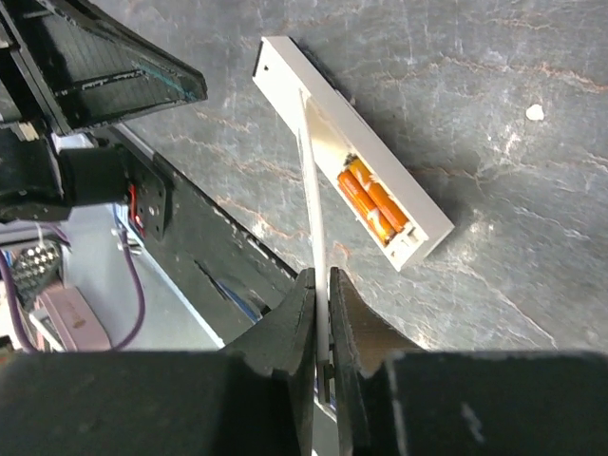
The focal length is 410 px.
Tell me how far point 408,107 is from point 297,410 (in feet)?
0.563

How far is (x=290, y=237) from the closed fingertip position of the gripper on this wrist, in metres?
0.142

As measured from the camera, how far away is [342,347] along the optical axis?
7.9 cm

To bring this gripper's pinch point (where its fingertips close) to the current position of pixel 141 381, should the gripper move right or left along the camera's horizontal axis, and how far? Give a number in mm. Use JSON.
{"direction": "left", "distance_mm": 20}

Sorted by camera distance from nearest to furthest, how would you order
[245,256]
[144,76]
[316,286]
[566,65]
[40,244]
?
[316,286] < [566,65] < [144,76] < [245,256] < [40,244]

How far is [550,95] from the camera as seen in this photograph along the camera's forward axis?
0.509 feet

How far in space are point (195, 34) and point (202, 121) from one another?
0.223 feet

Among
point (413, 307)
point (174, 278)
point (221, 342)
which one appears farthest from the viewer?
point (174, 278)

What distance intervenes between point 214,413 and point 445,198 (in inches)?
7.18

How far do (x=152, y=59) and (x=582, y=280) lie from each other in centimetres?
24.7

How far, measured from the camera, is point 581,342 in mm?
161

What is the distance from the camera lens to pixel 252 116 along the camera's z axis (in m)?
0.298

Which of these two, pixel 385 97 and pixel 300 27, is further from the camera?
pixel 300 27

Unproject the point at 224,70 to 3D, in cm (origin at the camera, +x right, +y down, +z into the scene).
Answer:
(-5.9, -11.9, 31.3)

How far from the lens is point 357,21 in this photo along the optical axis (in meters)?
0.217

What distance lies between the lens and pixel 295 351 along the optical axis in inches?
3.01

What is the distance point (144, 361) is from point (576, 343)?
18.3cm

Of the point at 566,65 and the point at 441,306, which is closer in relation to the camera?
the point at 566,65

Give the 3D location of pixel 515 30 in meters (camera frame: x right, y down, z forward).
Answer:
(0.086, -0.080, 0.161)

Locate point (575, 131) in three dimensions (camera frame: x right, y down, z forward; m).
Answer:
(0.104, -0.037, 0.151)

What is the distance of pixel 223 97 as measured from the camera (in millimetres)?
321

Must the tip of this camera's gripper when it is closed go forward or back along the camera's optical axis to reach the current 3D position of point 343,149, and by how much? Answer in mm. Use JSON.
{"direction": "forward", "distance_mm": 55}

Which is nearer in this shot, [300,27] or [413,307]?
[413,307]

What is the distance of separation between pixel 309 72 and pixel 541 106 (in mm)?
123

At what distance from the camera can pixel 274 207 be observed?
11.71 inches

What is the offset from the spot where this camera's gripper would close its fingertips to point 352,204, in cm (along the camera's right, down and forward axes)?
(1.8, -3.0, 6.3)

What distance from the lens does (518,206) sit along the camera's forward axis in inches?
6.75
